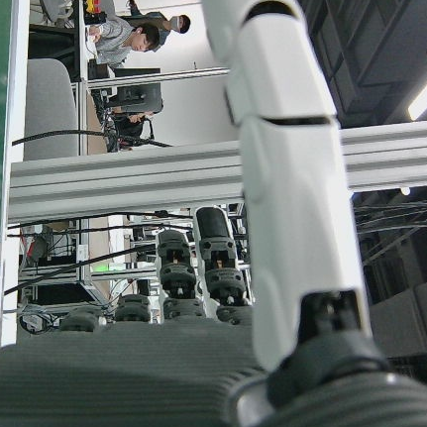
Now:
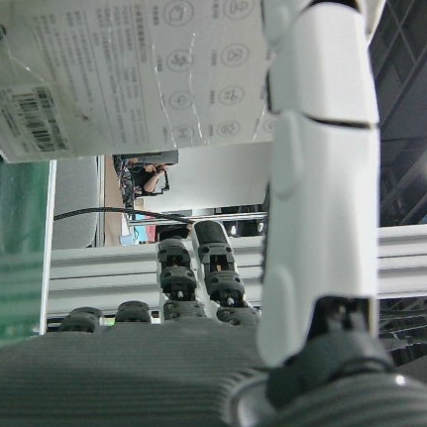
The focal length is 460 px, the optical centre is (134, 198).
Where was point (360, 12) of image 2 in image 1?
moved
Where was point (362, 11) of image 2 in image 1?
moved
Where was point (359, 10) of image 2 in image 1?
moved
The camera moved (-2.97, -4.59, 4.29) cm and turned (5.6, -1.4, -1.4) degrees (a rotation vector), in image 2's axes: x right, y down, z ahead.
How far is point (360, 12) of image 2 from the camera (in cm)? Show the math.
In image 1: it moved, so can't triangulate
Depth by eye ≈ 7.4 cm
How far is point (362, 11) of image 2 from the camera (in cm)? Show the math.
In image 1: it moved, so can't triangulate
Depth by eye ≈ 7.4 cm
